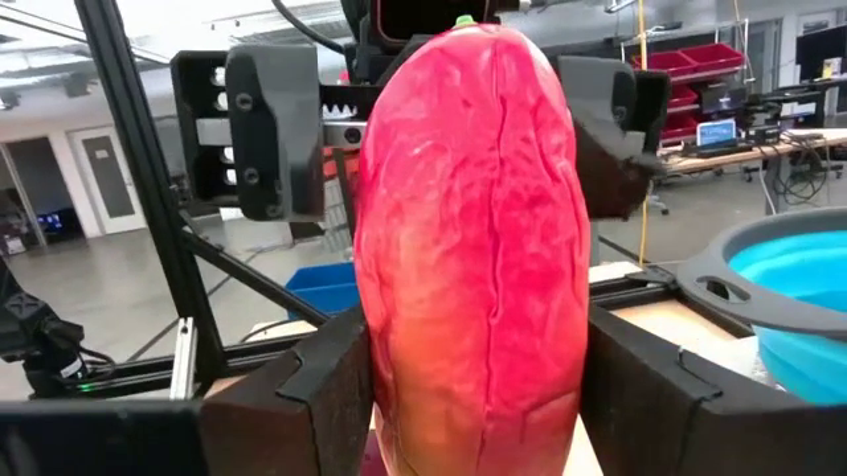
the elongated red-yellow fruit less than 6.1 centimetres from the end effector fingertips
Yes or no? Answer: yes
